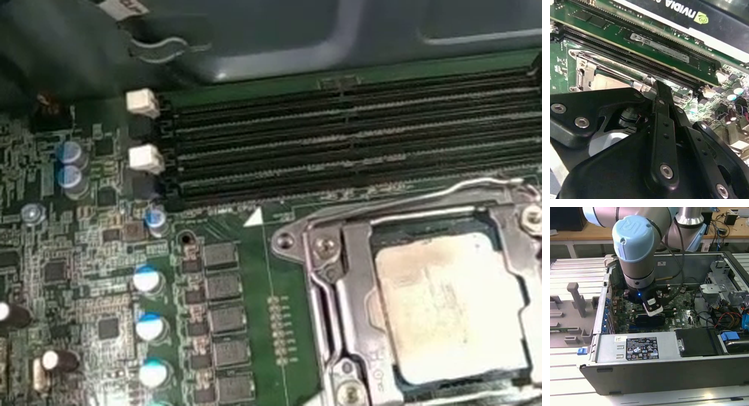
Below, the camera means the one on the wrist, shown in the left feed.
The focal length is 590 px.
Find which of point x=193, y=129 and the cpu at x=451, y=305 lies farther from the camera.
The more distant is point x=193, y=129.
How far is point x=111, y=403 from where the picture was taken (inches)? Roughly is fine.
Somewhere near 7 in.
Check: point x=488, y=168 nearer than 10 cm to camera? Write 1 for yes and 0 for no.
0
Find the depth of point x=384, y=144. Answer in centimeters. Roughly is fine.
Its depth is about 21 cm.
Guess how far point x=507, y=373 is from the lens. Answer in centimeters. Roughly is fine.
Looks like 18 cm.
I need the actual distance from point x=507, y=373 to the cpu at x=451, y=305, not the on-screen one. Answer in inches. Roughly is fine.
Roughly 1 in.
